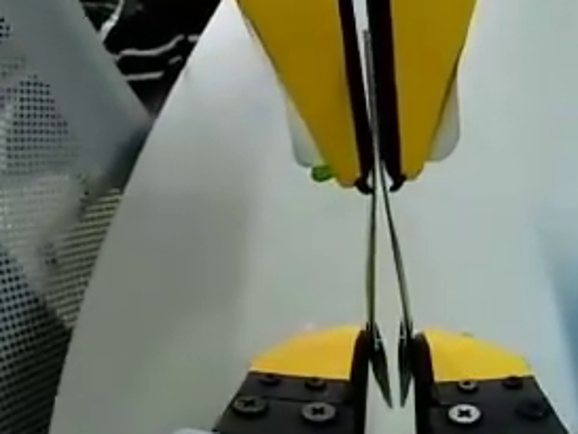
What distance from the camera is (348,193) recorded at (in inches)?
8.74

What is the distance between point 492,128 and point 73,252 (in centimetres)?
25.3

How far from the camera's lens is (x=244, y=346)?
171 millimetres

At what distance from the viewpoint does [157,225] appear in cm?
21.4

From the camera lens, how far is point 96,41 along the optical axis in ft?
0.771

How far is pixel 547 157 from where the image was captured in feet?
0.754

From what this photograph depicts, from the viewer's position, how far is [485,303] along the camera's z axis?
6.84 inches

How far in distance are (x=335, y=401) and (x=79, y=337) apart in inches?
5.32

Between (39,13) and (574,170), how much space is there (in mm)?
317

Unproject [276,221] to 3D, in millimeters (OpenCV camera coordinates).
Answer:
(-6, 2, 213)

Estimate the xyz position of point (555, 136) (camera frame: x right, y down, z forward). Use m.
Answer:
(0.166, -0.046, 0.241)

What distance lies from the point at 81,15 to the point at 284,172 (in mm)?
150

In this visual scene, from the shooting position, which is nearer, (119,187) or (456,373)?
(456,373)

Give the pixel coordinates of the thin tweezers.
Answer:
(380, 269)

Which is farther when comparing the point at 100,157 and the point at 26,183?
the point at 100,157

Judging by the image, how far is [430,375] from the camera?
0.088 m

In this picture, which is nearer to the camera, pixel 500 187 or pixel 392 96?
pixel 392 96

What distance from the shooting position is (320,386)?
0.086m
